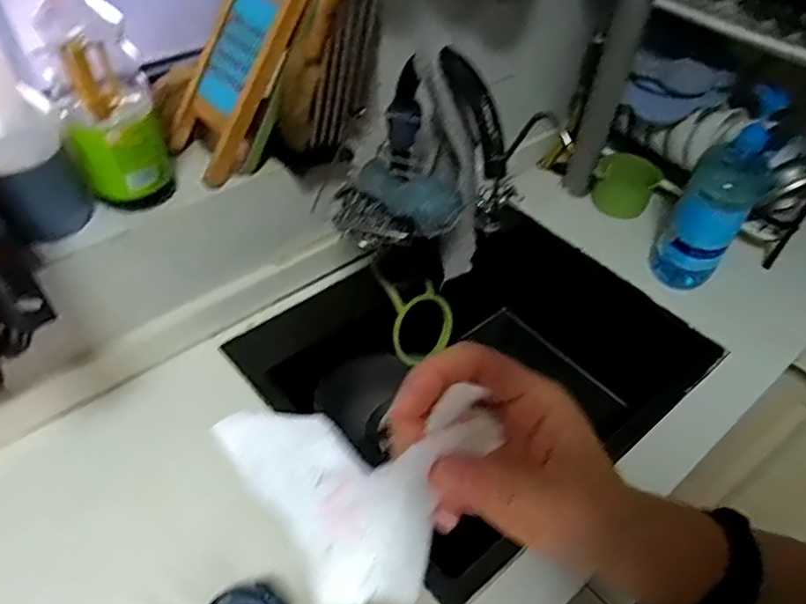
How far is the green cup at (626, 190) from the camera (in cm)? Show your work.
Endpoints: (638, 155), (608, 216)
Actual span ≈ 11.3 cm
Span in the image = √((638 - 608)² + (216 - 155)²) = 68 px
Focal length ≈ 590 px
Depth = focal length · actual span / span in the image = 590 · 11.3 / 68 = 98.0 cm
